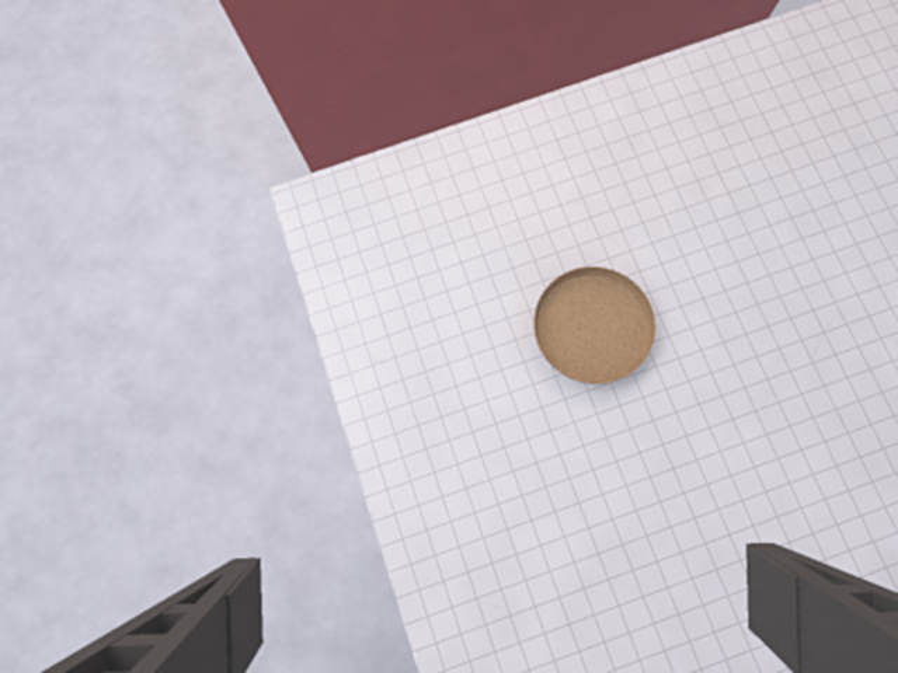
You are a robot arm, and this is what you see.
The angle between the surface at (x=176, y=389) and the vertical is 90°.
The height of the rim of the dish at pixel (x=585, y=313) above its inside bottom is 12 millimetres.
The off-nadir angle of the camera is 13°.
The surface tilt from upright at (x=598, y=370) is 90°.
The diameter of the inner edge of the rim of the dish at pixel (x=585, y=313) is 90 millimetres.
